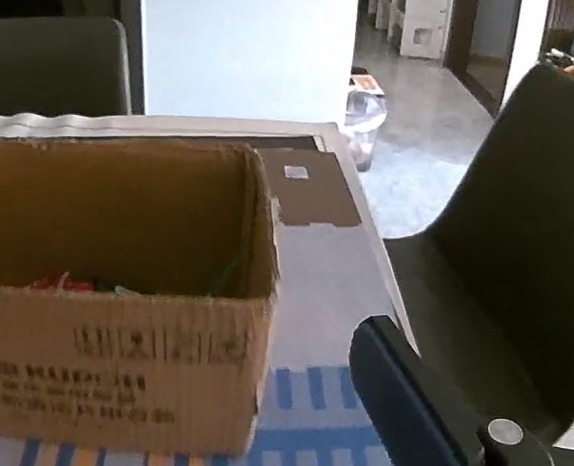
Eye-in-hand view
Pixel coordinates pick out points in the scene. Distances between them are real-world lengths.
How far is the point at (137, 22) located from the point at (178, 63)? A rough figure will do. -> approx 0.16 meters
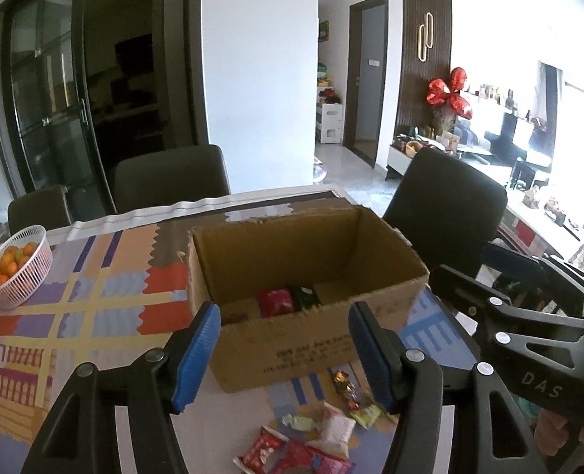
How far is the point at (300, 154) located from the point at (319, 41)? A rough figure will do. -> approx 3.33 meters
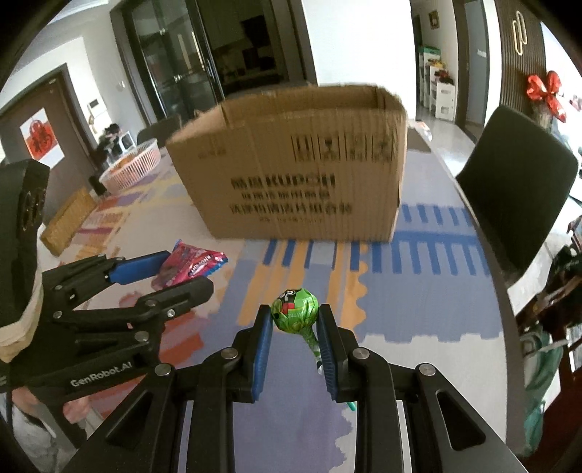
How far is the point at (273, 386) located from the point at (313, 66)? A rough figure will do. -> approx 1.44 meters
